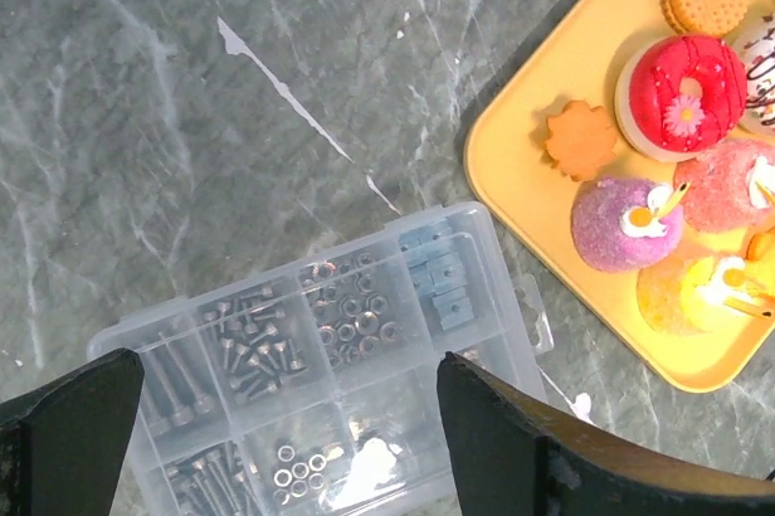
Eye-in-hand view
Input: Turn this picture through a half turn: is the yellow tray at <614, 23> then on the right or left of it?
Output: left
Input: After spinning the image a full circle, would the red doughnut lie right or left of centre?
Output: right
Input: Looking at this photo directly, which side of the picture is the yellow tray at <614, 23> on, right or left?
Output: right
Input: If air were blown at the red doughnut from the photo's middle outward, which way would the red doughnut be pushed, right or left?
Output: right
